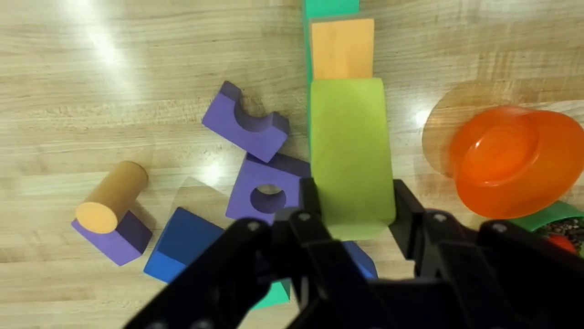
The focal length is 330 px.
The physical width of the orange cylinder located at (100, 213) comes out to 3.8 cm.
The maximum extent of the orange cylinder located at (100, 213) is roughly 8.4 cm.
